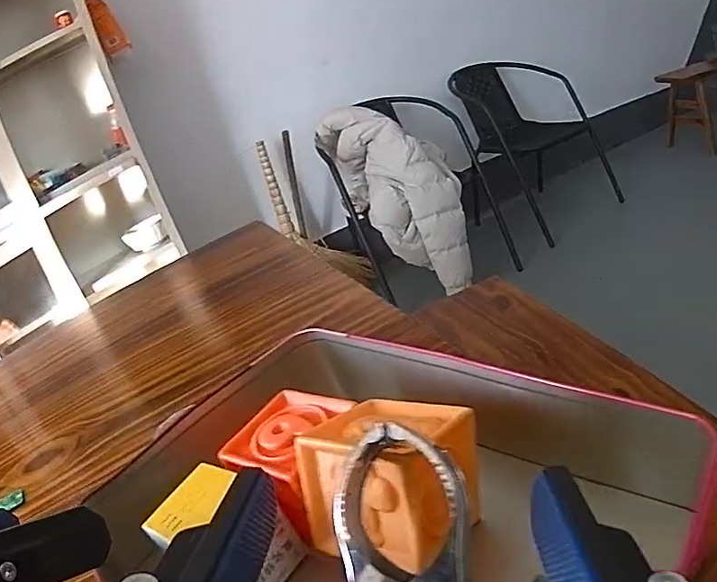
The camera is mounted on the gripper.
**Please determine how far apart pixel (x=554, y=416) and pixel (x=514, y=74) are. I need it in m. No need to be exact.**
approx. 2.60 m

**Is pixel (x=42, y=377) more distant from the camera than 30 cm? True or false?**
true

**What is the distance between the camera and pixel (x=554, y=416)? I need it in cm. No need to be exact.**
approx. 22 cm

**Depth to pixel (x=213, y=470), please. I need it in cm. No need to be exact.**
approx. 24 cm

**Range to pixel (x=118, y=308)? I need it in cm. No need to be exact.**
approx. 75 cm

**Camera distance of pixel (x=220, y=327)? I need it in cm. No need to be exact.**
approx. 55 cm

